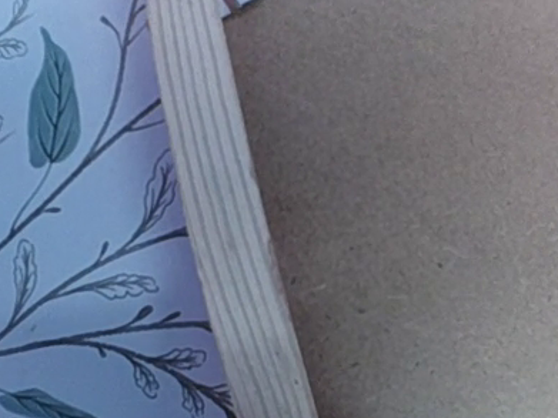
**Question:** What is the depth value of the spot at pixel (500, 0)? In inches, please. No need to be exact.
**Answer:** around 4 inches

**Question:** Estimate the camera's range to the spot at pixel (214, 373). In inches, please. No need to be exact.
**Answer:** around 4 inches

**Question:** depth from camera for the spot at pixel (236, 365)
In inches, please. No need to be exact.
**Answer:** around 3 inches

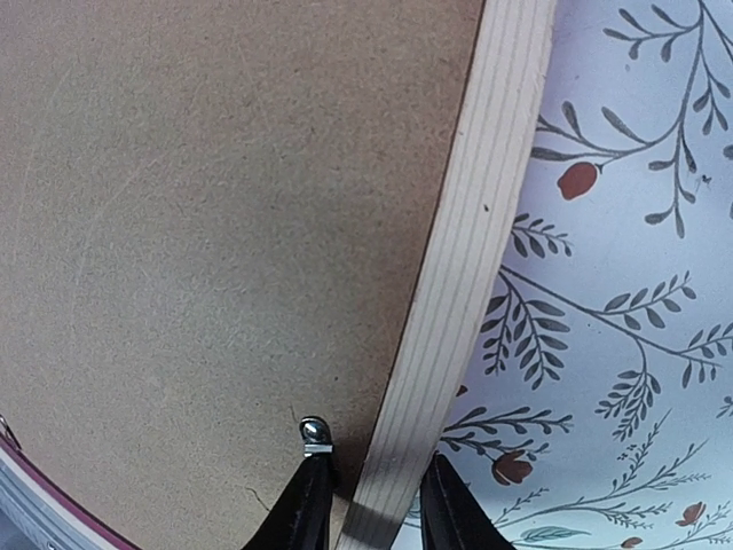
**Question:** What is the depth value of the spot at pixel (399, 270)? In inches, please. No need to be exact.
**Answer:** around 3 inches

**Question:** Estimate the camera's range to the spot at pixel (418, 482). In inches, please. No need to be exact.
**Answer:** around 3 inches

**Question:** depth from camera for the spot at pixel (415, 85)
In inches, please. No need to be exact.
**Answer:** around 3 inches

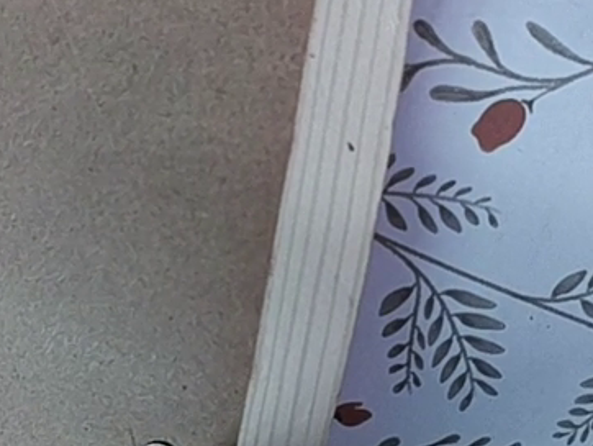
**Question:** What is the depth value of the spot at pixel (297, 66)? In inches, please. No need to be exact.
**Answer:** around 4 inches

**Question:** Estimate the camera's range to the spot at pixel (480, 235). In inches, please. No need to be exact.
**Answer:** around 4 inches

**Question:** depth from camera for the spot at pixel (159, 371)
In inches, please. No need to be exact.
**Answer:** around 4 inches

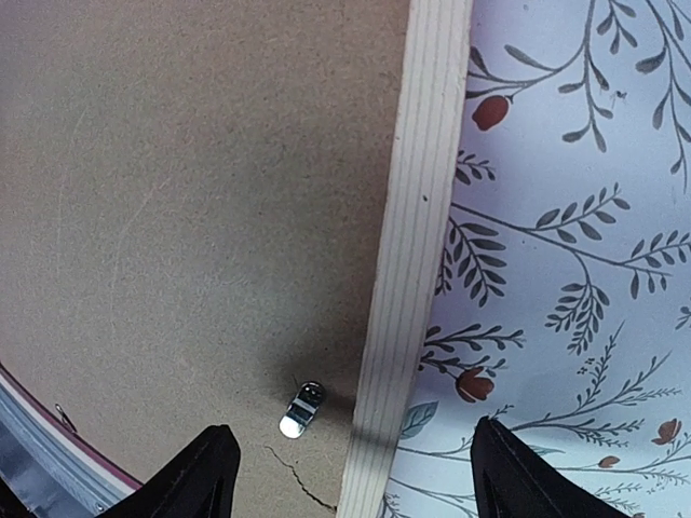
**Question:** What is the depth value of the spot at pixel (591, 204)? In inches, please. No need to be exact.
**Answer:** around 3 inches

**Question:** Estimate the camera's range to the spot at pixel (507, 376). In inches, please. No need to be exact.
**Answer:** around 4 inches

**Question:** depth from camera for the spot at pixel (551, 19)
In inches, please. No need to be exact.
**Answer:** around 3 inches

